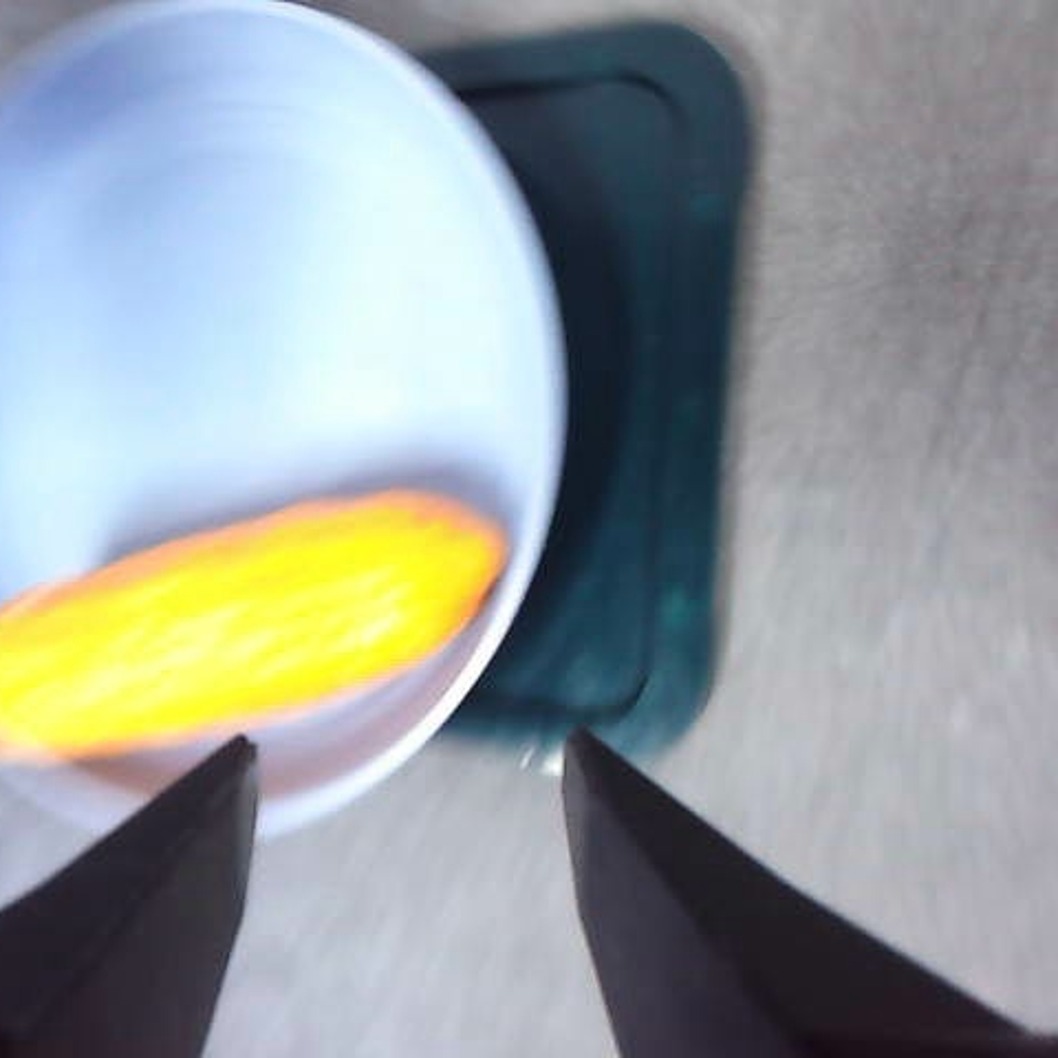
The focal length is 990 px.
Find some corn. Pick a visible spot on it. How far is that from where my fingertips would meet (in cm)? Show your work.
Where the fingertips would meet: pixel (415, 764), depth ≈ 12.3 cm
Corn: pixel (221, 629), depth ≈ 21.6 cm
Forward = object depth - fingertip depth = 21.6 - 12.3 = 9.3 cm
Right of the fingertips ≈ -4.2 cm
Down from the fingertips ≈ -0.7 cm
Distance = √(forward² + right² + down²) = √(9.3² + (-4.2)² + (-0.7)²) = 10.2 cm
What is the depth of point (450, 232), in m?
0.224
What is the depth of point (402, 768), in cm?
25.1
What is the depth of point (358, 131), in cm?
23.2
